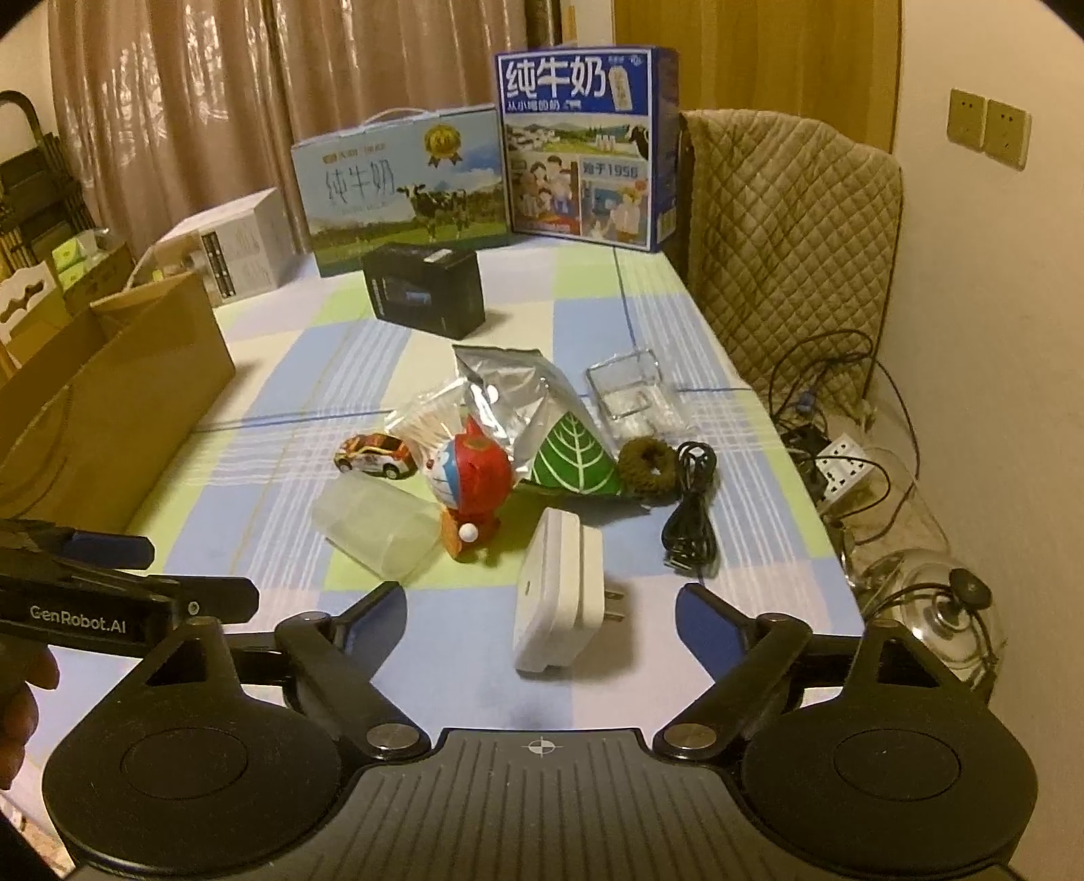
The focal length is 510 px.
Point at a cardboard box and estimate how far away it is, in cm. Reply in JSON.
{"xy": [160, 353], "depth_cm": 34.7}
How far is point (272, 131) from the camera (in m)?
1.124
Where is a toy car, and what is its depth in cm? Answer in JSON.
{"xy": [378, 454], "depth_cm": 33.6}
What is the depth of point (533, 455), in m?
0.294
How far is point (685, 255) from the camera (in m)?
0.689
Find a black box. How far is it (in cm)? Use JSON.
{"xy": [419, 286], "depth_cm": 45.0}
